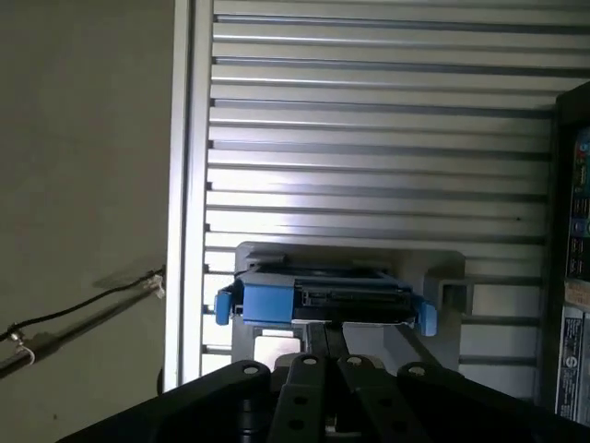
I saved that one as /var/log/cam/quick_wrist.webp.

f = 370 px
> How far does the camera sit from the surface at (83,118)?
roughly 1191mm
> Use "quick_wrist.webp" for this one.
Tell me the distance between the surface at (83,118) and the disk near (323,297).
roughly 1282mm
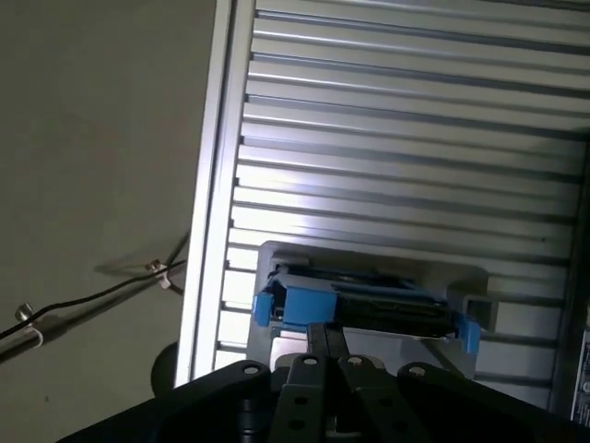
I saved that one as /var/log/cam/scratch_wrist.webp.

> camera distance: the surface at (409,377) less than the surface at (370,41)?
yep
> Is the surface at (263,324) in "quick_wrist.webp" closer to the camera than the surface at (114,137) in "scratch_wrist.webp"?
yep
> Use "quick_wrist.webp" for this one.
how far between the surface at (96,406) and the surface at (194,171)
roughly 1178mm
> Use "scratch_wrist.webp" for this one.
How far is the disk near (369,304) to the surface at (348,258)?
roughly 155mm
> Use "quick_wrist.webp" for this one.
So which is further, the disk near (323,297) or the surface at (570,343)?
the surface at (570,343)
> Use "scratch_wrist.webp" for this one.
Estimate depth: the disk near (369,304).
roughly 197mm
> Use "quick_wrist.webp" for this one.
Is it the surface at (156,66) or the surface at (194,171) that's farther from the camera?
the surface at (156,66)
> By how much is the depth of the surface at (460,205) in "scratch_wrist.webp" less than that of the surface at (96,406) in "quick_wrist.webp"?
828mm
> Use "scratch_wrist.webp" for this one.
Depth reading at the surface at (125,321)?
roughly 1172mm
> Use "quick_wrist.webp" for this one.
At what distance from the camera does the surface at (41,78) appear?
roughly 1200mm
